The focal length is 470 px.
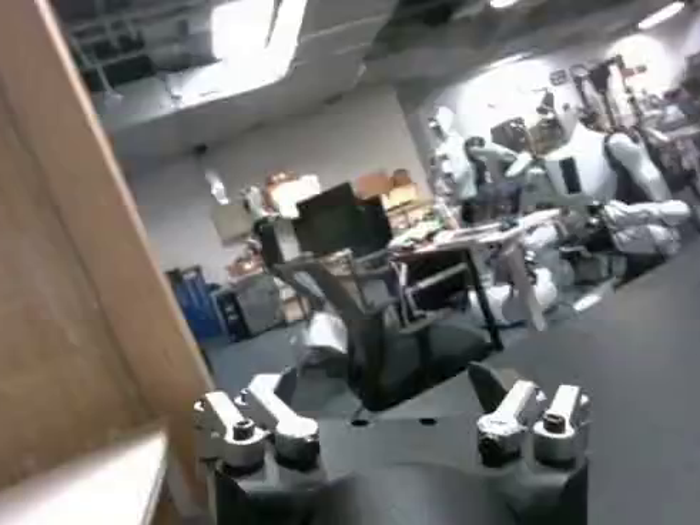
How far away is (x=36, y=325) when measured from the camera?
1253 mm

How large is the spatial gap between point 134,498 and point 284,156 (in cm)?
578.5

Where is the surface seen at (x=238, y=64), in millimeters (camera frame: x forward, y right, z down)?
(5217, -1228, -2186)

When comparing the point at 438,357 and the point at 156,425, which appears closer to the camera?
the point at 156,425

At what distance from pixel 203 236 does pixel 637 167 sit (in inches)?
217.05

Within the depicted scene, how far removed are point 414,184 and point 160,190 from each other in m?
3.414

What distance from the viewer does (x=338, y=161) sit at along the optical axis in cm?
622.8

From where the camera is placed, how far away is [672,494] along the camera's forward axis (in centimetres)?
35.4

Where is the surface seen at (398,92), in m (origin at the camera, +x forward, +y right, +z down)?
(6.067, 0.632, -2.207)

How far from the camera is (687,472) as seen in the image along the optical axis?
369 millimetres

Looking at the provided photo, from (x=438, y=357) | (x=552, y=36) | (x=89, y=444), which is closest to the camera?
(x=89, y=444)

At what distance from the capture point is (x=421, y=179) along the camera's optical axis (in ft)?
20.246

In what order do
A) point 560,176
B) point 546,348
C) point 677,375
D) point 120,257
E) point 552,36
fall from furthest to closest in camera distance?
point 552,36 → point 560,176 → point 120,257 → point 546,348 → point 677,375

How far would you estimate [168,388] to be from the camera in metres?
1.169

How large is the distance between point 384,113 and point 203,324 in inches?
147.00

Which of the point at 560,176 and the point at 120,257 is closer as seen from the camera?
the point at 120,257

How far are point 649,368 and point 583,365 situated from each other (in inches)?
3.09

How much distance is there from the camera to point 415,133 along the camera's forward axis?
6.087 m

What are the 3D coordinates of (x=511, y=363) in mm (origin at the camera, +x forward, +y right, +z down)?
(678, 235, 146)

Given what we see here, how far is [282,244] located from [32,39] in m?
2.391

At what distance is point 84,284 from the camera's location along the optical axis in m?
1.283

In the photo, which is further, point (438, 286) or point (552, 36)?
point (552, 36)

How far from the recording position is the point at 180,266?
642.7 cm
